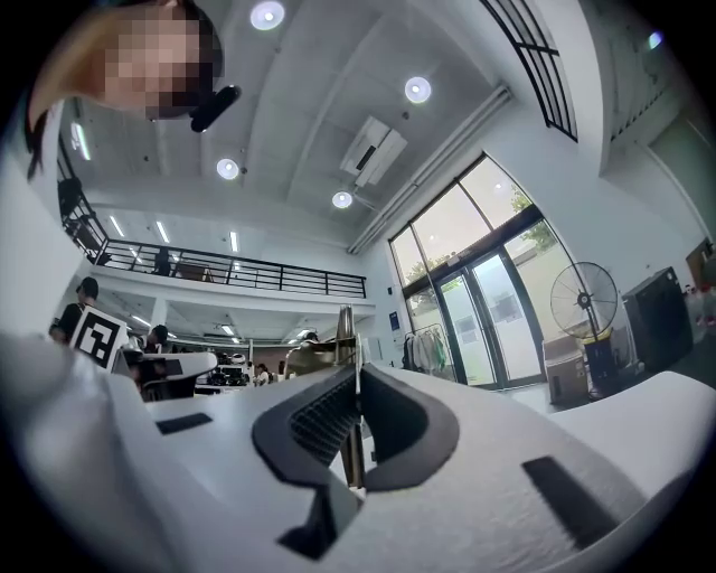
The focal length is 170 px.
The distance of the surface at (340, 293) from the surface at (383, 199) is about 3.2 meters.
The distance from the camera to the surface at (327, 153) exceeds that to the surface at (463, 323) by 0.9 meters.
Measured from the camera, the closer of the surface at (498, 328) and the surface at (340, 293) is the surface at (498, 328).
The surface at (509, 348) sits 2.2 meters from the camera.
Measured point to point, the surface at (330, 176) and the surface at (327, 153) are 0.7 meters apart.
The direct distance between the surface at (509, 348) and the surface at (498, 328) works out to 0.4 meters.
Relative to the camera, the surface at (383, 199) sits at a depth of 4.9 meters.
The depth of the surface at (330, 176) is 4.4 meters.
